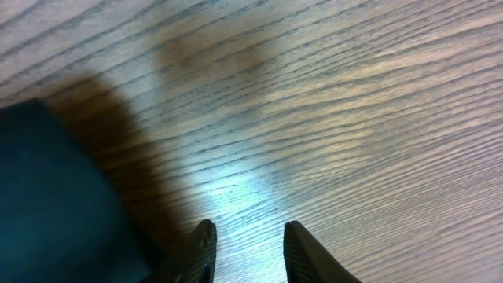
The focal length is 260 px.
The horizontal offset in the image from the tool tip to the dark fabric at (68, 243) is 9 centimetres left.
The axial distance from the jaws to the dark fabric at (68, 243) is 2 centimetres.
